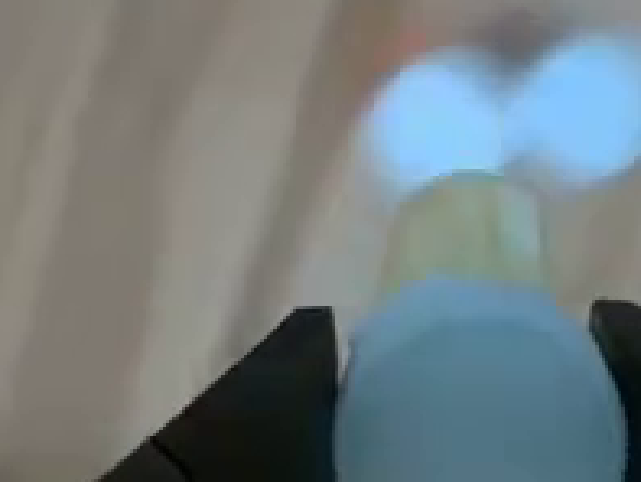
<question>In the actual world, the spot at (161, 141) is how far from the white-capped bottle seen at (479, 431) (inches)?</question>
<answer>Around 7.0 inches.</answer>
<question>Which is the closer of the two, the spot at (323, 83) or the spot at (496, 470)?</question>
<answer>The spot at (496, 470).</answer>
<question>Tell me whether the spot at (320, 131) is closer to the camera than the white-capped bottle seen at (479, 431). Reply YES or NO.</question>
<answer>NO.</answer>
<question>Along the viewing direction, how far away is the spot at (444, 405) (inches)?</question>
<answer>Around 3.5 inches.</answer>
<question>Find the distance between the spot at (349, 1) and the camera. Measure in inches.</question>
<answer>Around 9.6 inches.</answer>
